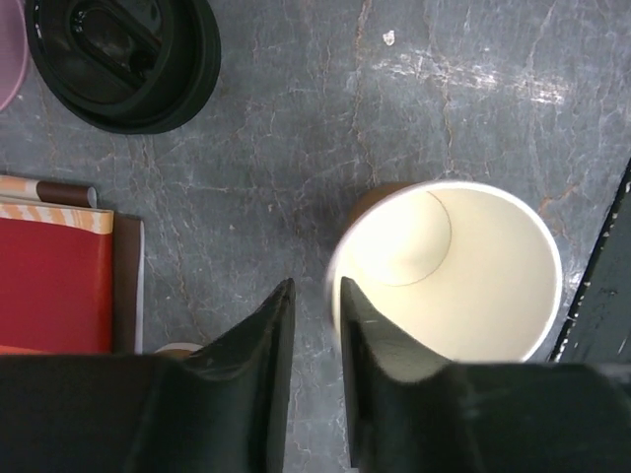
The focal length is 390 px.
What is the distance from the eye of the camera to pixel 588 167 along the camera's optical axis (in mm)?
220

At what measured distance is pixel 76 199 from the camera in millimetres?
218

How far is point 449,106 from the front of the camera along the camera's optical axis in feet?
0.694

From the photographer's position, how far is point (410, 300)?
21.2 centimetres

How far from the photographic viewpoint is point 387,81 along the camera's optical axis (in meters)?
0.208

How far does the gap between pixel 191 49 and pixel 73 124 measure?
88mm

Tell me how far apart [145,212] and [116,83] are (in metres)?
0.076

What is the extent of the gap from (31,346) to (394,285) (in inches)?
9.31

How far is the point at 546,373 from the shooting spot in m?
0.033

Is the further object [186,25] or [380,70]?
[380,70]

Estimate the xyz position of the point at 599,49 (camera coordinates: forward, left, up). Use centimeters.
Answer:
(20.3, -14.8, 10.0)

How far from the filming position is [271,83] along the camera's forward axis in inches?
8.21

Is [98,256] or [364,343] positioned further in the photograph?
[98,256]

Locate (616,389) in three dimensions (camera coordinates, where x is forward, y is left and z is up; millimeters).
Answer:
(32, -25, -13)

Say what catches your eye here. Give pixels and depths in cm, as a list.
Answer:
- black dome lid (123,59): 18.0 cm
- single lidless brown paper cup (444,277): 21.1 cm

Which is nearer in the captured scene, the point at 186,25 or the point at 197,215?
the point at 186,25

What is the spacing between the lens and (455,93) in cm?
20.9

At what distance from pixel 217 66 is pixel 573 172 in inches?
8.17
